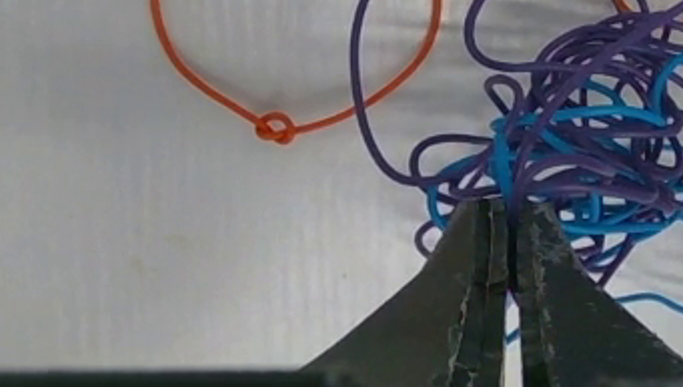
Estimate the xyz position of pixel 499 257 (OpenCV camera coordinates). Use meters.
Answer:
(0.021, 0.008, 0.113)

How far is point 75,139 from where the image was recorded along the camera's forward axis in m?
0.218

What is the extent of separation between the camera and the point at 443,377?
7.7 cm

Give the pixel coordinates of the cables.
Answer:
(605, 129)

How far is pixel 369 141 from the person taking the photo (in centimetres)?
22.1

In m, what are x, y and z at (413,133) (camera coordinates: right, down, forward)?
(0.019, -0.015, 0.223)

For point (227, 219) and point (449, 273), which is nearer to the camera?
point (449, 273)

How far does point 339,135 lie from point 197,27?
42mm

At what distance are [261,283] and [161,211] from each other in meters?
0.030

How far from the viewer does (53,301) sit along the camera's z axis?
22.9 centimetres

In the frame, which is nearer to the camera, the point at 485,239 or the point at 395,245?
the point at 485,239

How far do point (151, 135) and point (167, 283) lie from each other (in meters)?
0.037

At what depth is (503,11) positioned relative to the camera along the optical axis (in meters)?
0.215

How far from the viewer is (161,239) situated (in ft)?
0.742

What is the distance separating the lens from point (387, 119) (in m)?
0.221

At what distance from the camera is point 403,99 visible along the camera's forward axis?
8.66 inches

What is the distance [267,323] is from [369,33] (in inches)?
3.10
